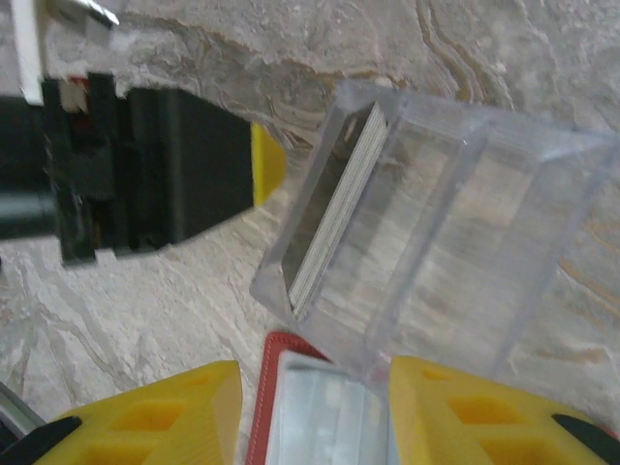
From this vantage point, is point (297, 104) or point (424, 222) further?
point (297, 104)

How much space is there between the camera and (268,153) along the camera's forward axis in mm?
171

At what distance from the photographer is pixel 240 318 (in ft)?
0.745

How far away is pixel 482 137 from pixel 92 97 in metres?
0.163

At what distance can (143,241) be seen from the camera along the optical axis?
0.480ft

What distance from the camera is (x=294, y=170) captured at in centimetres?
21.9

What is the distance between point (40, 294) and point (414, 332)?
311 millimetres

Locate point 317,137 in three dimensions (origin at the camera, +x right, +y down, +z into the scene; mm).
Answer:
(3, -54, 214)

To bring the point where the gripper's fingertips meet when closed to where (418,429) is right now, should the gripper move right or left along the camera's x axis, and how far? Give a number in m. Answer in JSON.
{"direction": "right", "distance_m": 0.019}

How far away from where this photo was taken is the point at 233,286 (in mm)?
231

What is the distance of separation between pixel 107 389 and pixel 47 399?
0.074 metres

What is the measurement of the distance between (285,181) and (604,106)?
154 mm

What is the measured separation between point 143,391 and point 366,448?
0.449 ft

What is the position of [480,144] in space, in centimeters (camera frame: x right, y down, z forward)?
(7.9, -4.1, 17.6)

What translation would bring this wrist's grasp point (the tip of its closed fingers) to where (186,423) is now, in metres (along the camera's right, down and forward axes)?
(-0.022, -0.004, -0.031)

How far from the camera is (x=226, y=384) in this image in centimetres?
8.0

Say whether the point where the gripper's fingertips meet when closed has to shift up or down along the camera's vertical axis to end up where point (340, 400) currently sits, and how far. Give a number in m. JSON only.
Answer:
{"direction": "down", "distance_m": 0.046}

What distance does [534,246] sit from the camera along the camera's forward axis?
0.163 m

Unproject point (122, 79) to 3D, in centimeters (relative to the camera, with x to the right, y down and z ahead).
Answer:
(-14.8, -12.0, 29.4)

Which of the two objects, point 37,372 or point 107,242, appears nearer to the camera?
point 107,242

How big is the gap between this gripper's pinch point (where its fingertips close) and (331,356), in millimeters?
111

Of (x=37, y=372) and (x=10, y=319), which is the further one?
(x=10, y=319)

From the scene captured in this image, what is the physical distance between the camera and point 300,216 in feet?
0.697

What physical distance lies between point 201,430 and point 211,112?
0.390 ft

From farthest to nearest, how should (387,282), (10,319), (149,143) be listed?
1. (10,319)
2. (387,282)
3. (149,143)

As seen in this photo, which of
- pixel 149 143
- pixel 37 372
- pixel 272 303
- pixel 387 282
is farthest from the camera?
pixel 37 372

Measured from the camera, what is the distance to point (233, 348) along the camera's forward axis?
8.97 inches
